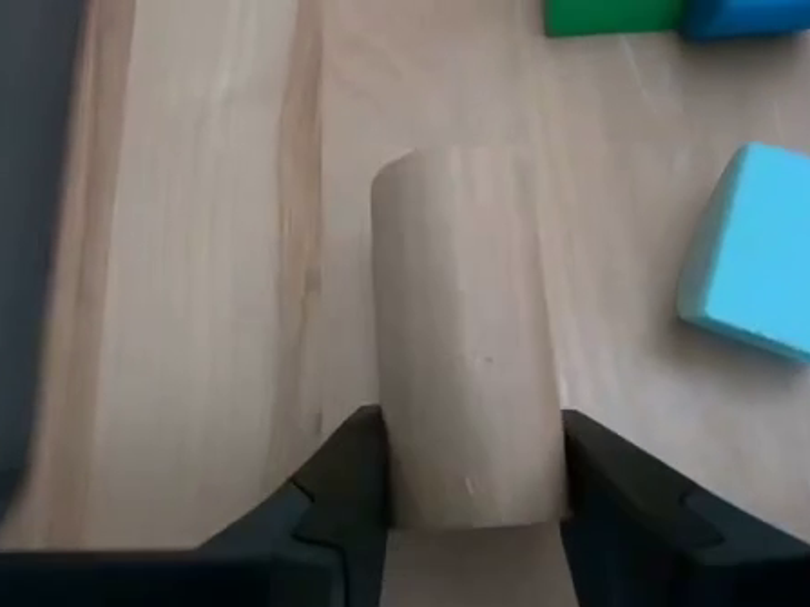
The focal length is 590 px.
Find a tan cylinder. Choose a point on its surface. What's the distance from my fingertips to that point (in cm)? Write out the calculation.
Where the fingertips would meet: at (476, 429), depth: about 10.9 cm
Tan cylinder: at (466, 336), depth: about 9.1 cm
Ahead = object depth - fingertip depth = 9.1 - 10.9 = -1.8 cm
Right of the fingertips: about -0.3 cm
Down from the fingertips: about -1.7 cm
Straight-line distance = sqrt(ahead^2 + right^2 + down^2) = sqrt((-1.8)^2 + (-0.3)^2 + (-1.7)^2) = 2.5 cm
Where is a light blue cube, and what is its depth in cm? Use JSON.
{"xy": [792, 258], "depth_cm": 9.9}
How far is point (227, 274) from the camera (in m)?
0.12
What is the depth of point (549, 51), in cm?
13.3
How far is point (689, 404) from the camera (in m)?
0.11
